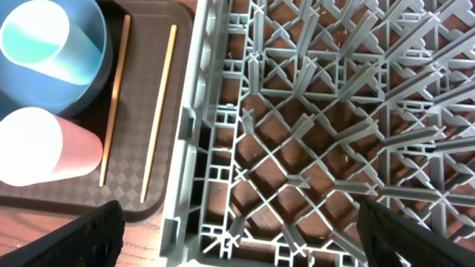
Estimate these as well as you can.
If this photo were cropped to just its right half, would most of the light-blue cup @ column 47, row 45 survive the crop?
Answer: no
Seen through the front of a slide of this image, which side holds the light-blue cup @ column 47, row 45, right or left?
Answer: left
